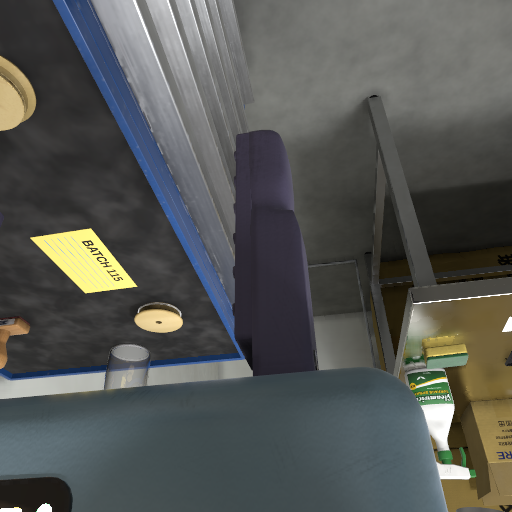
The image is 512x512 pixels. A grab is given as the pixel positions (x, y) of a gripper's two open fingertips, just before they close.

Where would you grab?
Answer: [[128, 311], [190, 316]]

